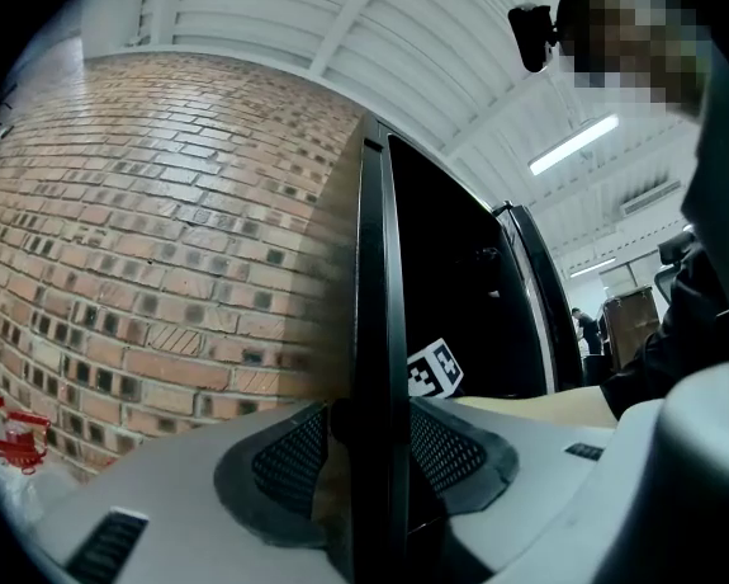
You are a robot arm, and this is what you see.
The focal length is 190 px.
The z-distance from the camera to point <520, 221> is 0.326 m.
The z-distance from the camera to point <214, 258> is 0.381 m.
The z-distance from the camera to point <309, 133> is 0.689 m.
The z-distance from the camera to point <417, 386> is 0.213 m.
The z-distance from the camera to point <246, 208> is 0.456 m.
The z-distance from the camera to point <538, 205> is 2.077 m.
